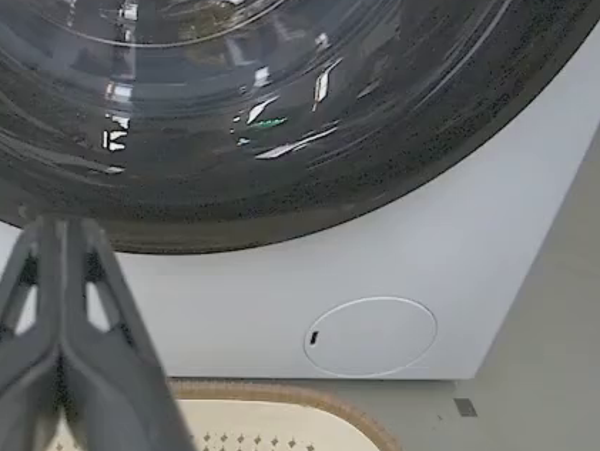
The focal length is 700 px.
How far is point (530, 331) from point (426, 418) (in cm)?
17.4

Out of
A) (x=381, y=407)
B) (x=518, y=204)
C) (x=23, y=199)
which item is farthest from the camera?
(x=381, y=407)

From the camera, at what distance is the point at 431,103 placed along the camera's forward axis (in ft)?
1.489

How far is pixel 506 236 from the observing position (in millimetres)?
603

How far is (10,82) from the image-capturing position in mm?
424

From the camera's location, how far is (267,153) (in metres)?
0.461

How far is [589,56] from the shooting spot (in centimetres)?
50.5

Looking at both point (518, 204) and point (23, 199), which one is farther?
point (518, 204)

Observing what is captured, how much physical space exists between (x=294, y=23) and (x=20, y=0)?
0.600 feet

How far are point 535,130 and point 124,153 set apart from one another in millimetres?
281

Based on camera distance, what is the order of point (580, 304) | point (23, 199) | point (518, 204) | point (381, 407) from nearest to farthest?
point (23, 199) < point (518, 204) < point (381, 407) < point (580, 304)

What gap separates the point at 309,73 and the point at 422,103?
0.227ft

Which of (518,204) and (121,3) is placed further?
(518,204)

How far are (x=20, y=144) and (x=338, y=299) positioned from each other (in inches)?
12.02

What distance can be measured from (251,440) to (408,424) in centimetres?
21.6

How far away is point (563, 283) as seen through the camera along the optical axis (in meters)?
0.894

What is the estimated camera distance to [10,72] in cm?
42.7

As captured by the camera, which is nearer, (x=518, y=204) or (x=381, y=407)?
(x=518, y=204)

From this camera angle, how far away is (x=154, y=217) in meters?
0.470

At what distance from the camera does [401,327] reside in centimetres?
65.8

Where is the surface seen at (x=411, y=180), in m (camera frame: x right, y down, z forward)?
(0.066, -0.028, 0.483)

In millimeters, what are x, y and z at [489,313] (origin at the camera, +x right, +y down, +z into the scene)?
(152, 74, 663)

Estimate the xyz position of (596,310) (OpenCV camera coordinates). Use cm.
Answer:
(30.5, 9.1, 87.0)
